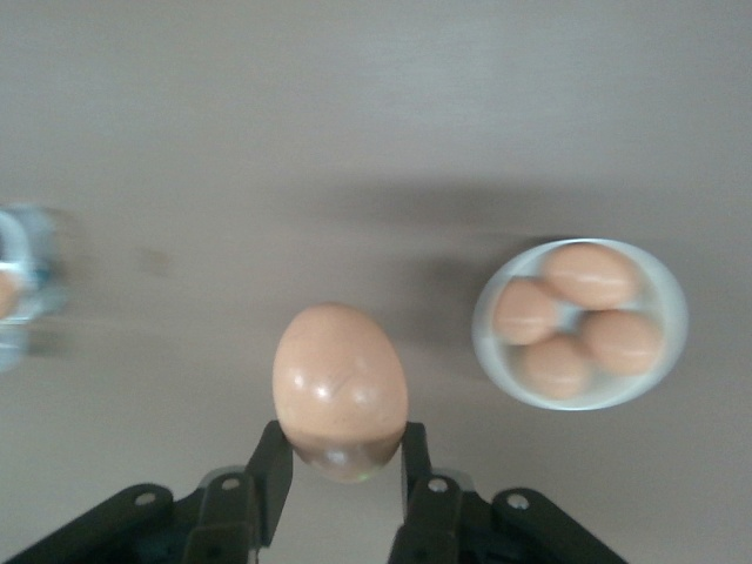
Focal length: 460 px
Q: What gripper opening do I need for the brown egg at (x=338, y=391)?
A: 0.044 metres
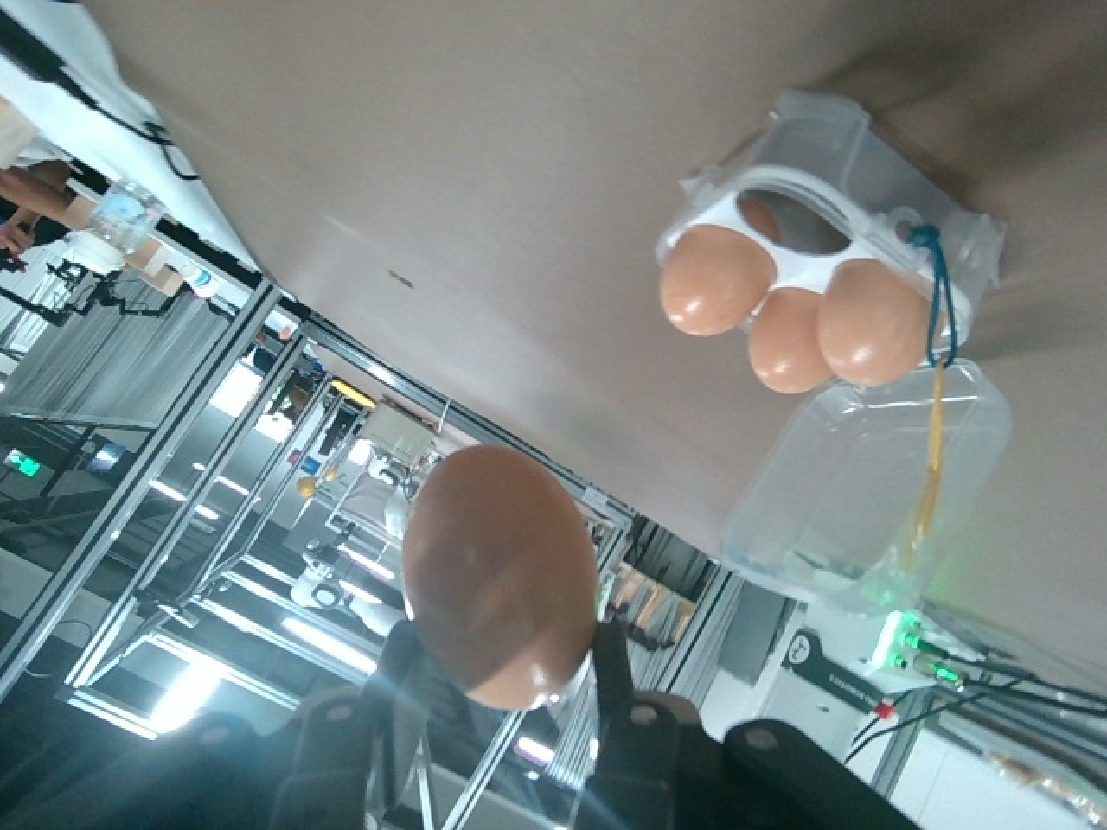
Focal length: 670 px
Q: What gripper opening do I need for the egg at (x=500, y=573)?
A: 0.044 metres
